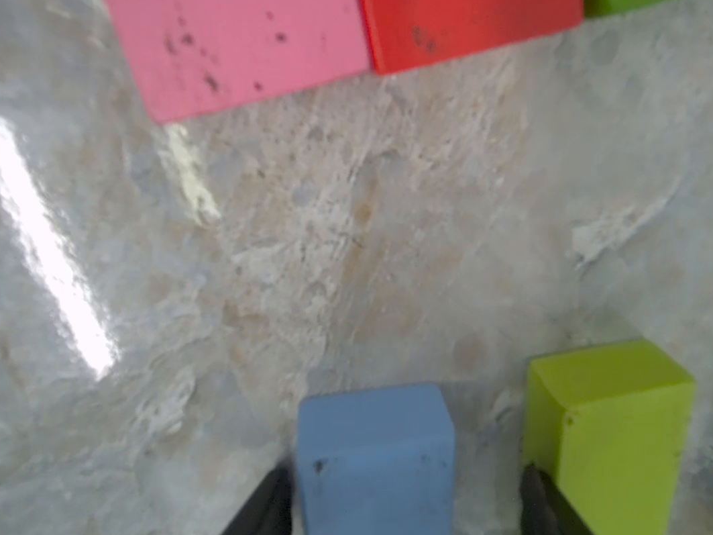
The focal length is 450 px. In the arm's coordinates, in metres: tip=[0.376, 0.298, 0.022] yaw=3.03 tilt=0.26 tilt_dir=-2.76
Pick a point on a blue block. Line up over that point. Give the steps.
Blue block: at (374, 493)
Spot straight below the gripper: (415, 492)
Error right in the image ≈ -0.010 m
Error up in the image ≈ 0.013 m
Image right, in the arm's axes = (cos(yaw), sin(yaw)) = (cos(3.03), sin(3.03)) = (-0.994, 0.111)
Image up, in the arm's axes = (-sin(yaw), cos(yaw)) = (-0.111, -0.994)
Move = error right × image right + error up × image up = -0.010 × (-0.994, 0.111) + 0.013 × (-0.111, -0.994) = (0.008, -0.014) m
New position = tip + move = (0.376, 0.298) + (0.008, -0.014) = (0.384, 0.284) m
Distance to move = √(0.008² + (-0.014)²) = 0.016 m
Lined up before moving (within 0.02 m)? 0.016 < 0.02, so yes
